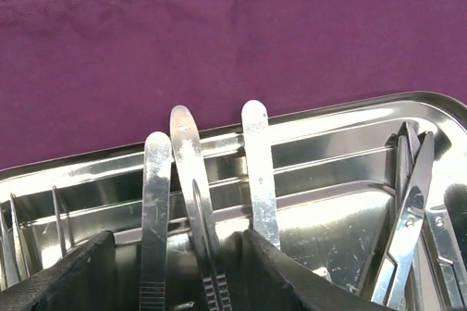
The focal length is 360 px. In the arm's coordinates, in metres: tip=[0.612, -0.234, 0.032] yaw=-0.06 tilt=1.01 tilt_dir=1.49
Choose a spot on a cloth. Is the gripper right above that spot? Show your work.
Cloth: at (15, 76)
Spot straight below the gripper: (179, 235)
Offset right in the image ≈ -0.074 m
Offset up in the image ≈ 0.070 m
Image right, in the arm's axes = (cos(yaw), sin(yaw)) = (cos(-0.06), sin(-0.06)) = (0.998, -0.060)
Image up, in the arm's axes = (-sin(yaw), cos(yaw)) = (0.060, 0.998)
Move = offset right × image right + offset up × image up = -0.074 × (0.998, -0.060) + 0.070 × (0.060, 0.998) = (-0.070, 0.074) m
New position = tip + move = (0.612, -0.234) + (-0.070, 0.074) = (0.542, -0.160) m
Length of the move = √((-0.070)² + 0.074²) = 0.102 m
Lined up (within 0.02 m)? 0.102 ≥ 0.02, so no
